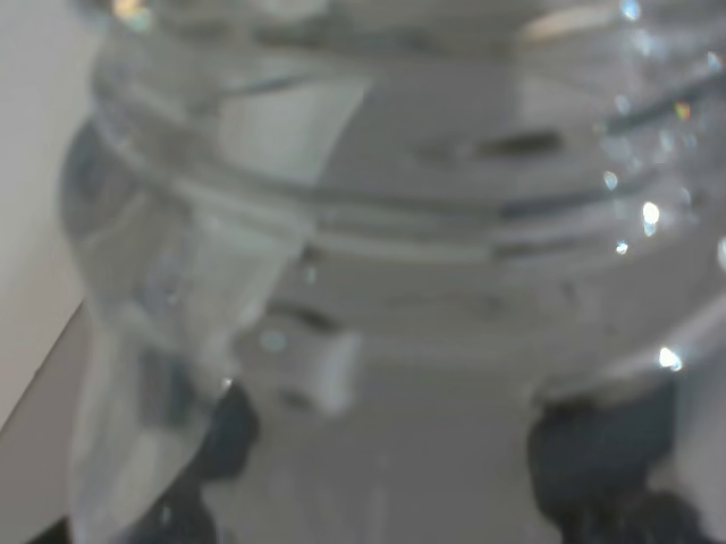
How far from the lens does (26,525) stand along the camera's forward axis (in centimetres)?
43.4

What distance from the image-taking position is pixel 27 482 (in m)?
0.44

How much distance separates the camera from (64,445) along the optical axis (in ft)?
1.45
